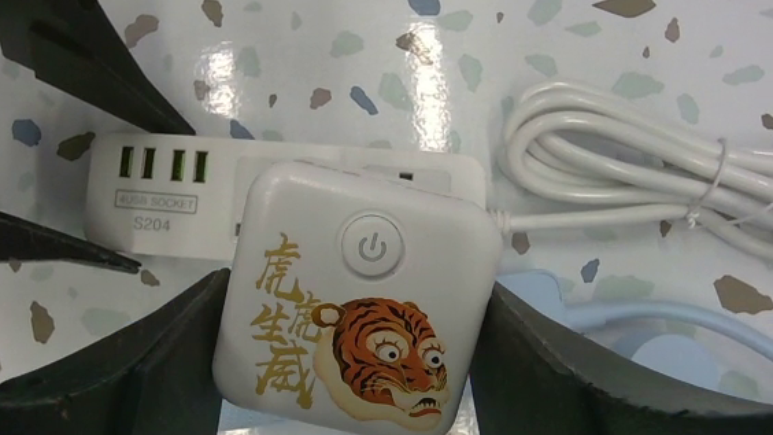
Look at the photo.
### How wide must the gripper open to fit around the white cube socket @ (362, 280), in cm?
5.5 centimeters

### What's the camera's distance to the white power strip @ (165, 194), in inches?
8.4 inches

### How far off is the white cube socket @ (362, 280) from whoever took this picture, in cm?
11.4 centimeters

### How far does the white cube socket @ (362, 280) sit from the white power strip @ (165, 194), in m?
0.128 meters

